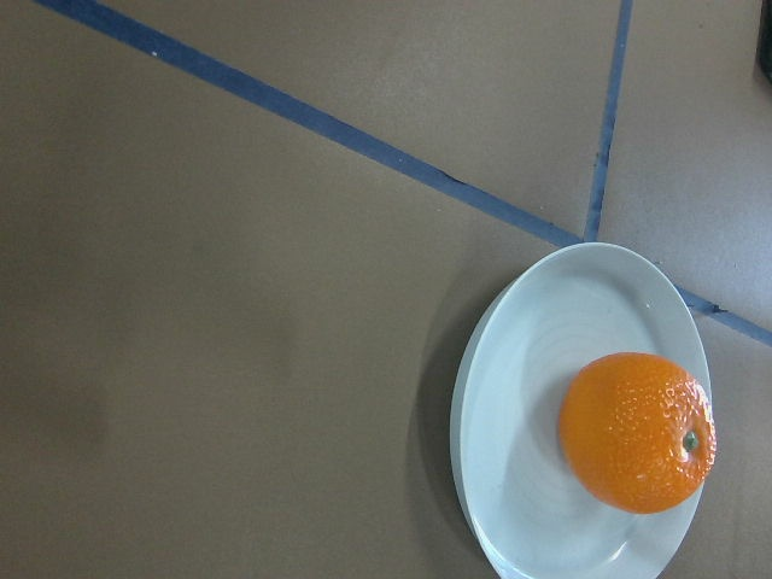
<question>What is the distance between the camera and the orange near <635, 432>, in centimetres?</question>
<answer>26.0 cm or so.</answer>
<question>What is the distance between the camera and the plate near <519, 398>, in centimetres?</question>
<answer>28.2 cm or so.</answer>
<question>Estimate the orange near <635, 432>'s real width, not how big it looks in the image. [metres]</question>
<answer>I'd put it at 0.072 m.</answer>
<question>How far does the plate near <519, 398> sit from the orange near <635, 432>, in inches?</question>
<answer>Roughly 2.1 in in a straight line.</answer>
